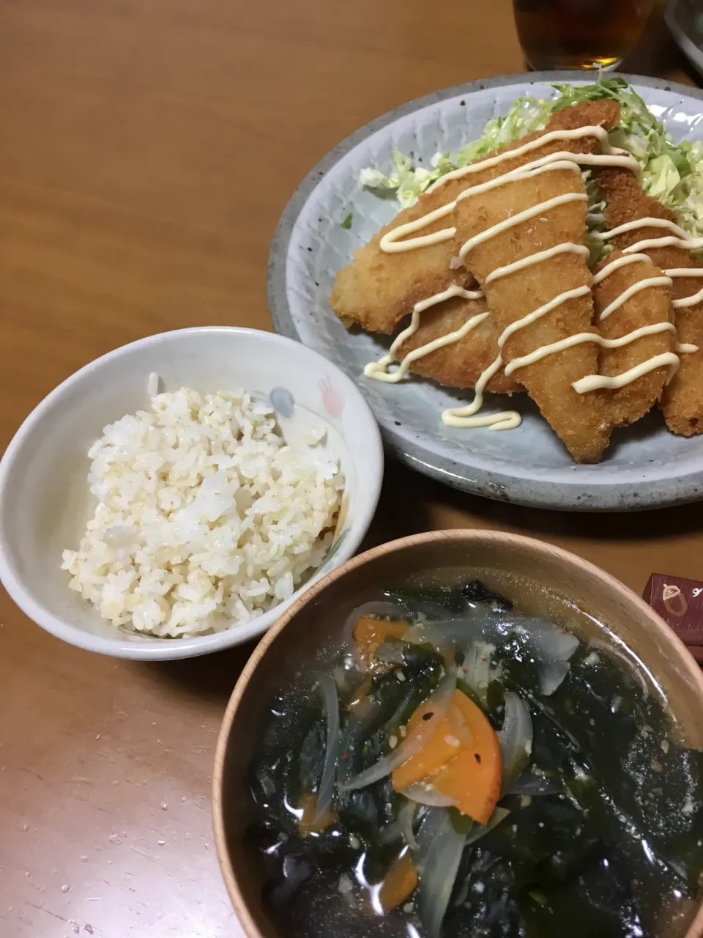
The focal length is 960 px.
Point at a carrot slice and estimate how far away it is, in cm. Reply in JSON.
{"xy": [457, 758], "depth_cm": 23.2}
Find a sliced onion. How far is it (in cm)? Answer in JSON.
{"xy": [495, 632], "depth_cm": 25.5}
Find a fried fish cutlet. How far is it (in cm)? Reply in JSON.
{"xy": [541, 292], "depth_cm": 36.9}
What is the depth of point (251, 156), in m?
0.494
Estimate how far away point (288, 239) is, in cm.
41.3
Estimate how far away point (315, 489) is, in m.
0.327
